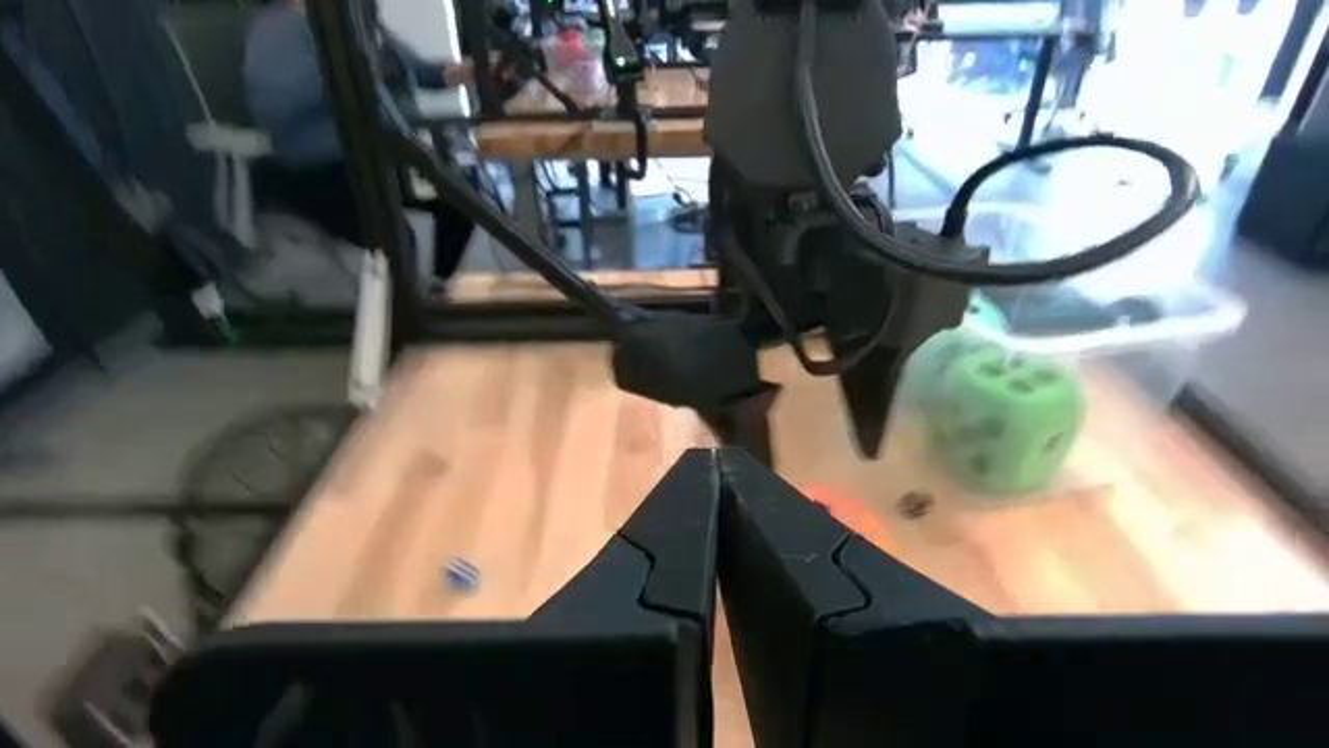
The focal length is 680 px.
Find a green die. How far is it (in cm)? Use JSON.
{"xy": [1004, 418], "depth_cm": 45.6}
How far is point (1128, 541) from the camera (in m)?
0.46
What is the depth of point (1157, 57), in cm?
371.0
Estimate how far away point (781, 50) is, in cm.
21.0
